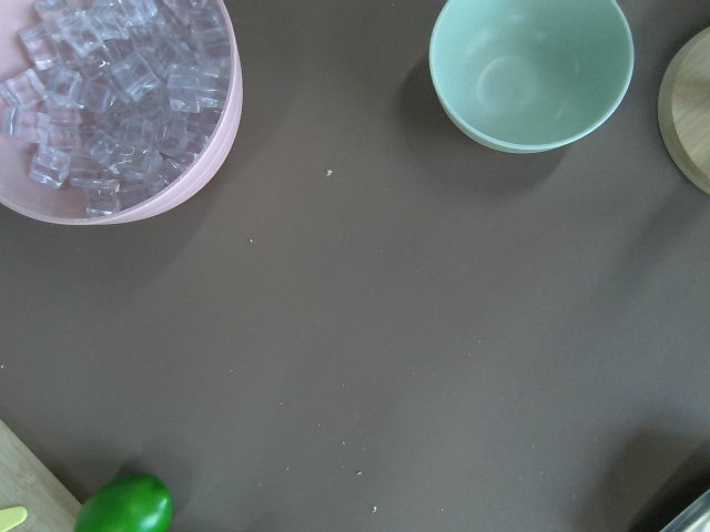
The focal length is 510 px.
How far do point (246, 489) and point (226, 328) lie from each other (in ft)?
0.399

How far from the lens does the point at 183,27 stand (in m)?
0.358

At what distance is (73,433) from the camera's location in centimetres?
40.2

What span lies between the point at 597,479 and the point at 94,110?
0.453 metres

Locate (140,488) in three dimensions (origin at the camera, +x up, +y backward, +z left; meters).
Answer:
(-0.158, -0.360, 0.152)

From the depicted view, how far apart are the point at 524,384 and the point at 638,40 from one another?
11.04 inches

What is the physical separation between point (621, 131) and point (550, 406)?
0.215 m

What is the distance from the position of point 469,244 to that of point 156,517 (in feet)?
0.976

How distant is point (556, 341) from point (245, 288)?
0.782 ft

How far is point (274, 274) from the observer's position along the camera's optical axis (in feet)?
1.320

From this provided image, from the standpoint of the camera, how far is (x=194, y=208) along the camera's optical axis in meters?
0.415

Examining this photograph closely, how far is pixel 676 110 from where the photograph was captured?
378mm

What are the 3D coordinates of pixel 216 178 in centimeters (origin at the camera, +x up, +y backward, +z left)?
(6.9, -41.6, 11.3)

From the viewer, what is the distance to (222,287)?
1.329 ft

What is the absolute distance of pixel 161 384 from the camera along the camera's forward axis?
0.401 m

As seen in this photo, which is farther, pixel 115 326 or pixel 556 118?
pixel 115 326

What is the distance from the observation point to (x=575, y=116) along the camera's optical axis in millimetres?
362

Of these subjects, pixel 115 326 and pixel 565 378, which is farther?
pixel 115 326

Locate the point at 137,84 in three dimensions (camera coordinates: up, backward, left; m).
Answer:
(0.127, -0.362, 0.155)

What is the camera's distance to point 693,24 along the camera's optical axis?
39.5 cm
